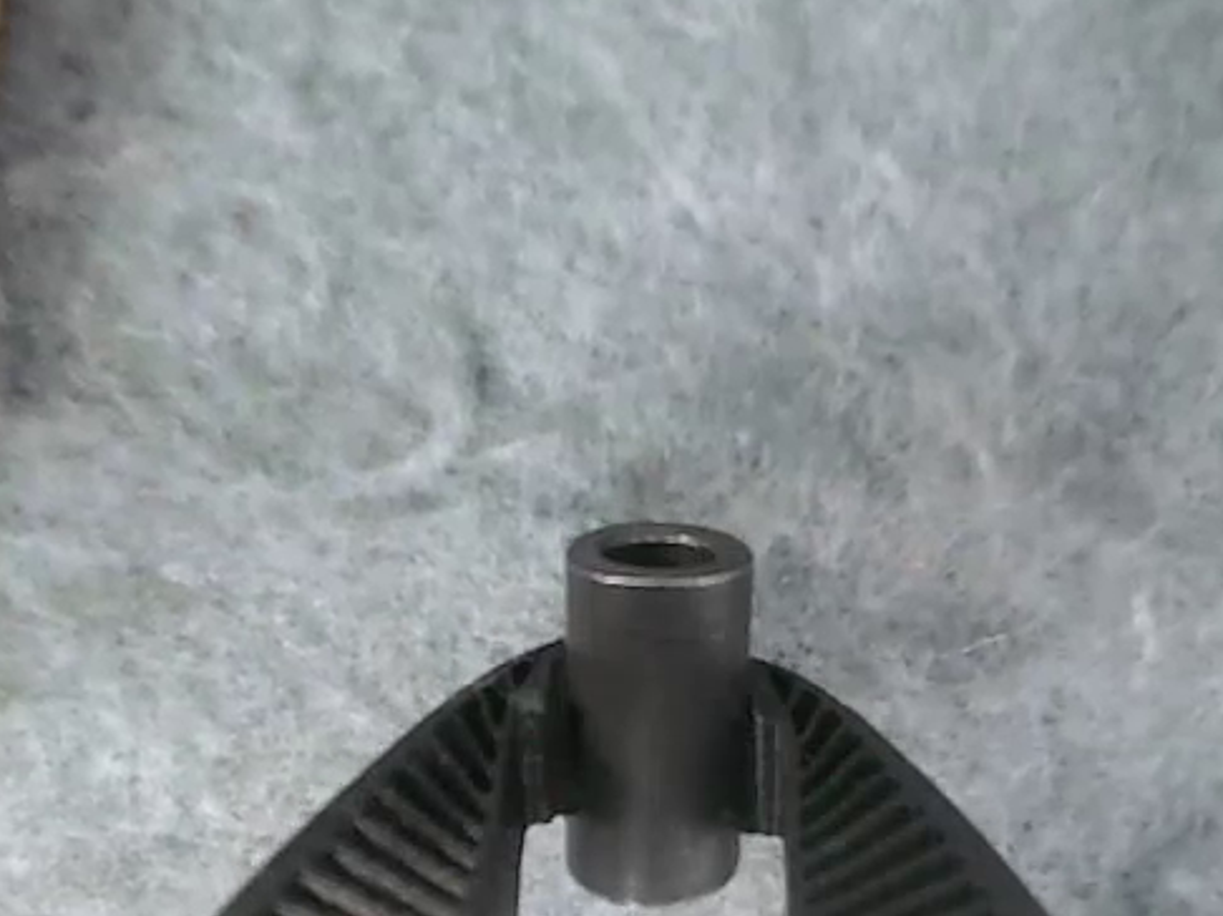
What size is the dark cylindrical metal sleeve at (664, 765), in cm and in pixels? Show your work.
Real span ~ 3.9 cm
Edges: (664, 524), (664, 904)
Apparent span = 904 - 524 = 380 px
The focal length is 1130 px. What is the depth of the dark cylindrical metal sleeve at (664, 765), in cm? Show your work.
Depth = focal length * real span / apparent span = 1130 * 3.9 / 380 = 11.6 cm
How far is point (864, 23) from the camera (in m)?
0.119
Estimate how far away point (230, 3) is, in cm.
11.9
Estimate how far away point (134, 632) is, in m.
0.132
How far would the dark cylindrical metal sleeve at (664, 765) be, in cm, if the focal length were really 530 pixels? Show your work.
Depth = focal length * real span / apparent span = 530 * 3.9 / 380 = 5.4 cm
